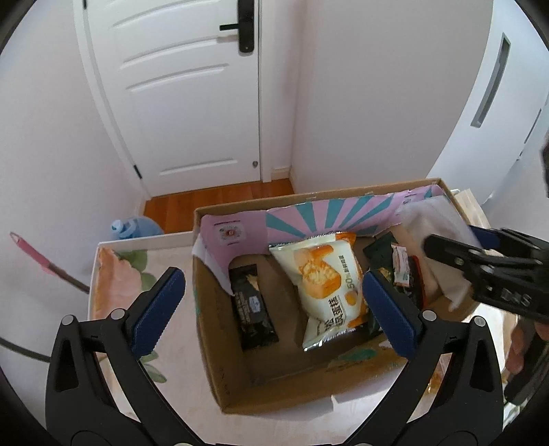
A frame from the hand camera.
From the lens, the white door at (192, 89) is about 31.1 inches away.
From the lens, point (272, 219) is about 8.1 inches away.
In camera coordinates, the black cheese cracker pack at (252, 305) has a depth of 8.5 inches.
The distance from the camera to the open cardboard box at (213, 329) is 5.4 inches.
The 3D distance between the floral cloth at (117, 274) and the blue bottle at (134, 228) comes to 19.6 inches.
